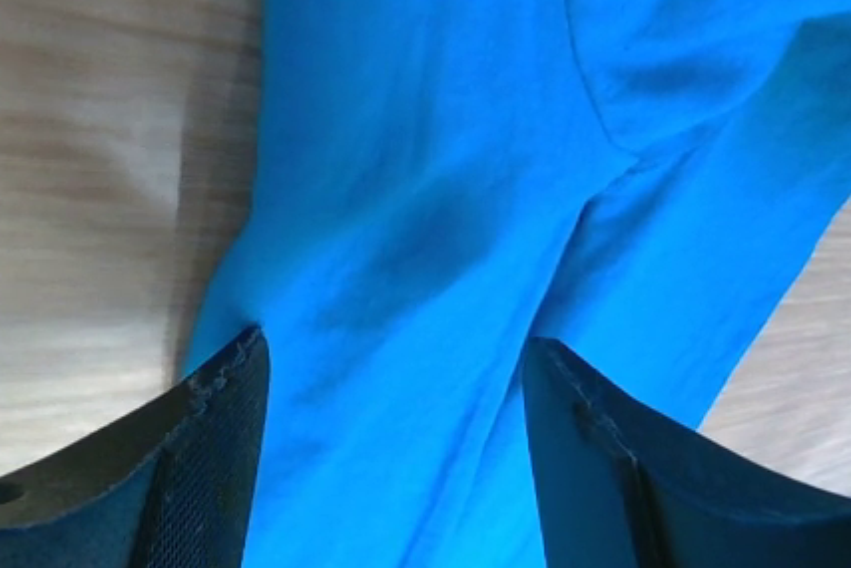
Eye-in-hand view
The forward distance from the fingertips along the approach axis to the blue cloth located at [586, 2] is 1.4in.
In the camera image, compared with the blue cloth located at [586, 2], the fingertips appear lower.
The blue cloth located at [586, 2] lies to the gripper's right.
